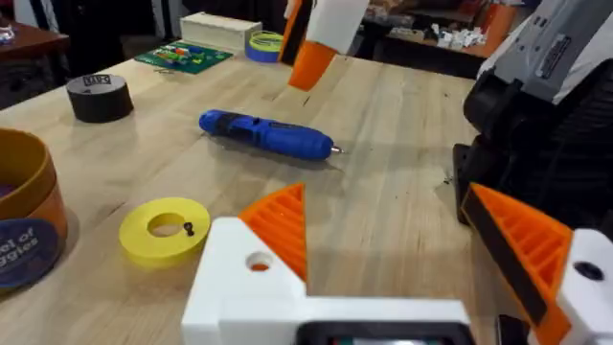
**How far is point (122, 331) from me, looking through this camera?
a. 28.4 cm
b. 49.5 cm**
a.

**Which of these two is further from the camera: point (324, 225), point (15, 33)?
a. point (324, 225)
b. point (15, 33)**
b.

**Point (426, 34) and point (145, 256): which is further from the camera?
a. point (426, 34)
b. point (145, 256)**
a.

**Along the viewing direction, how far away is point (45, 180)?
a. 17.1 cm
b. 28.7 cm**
b.

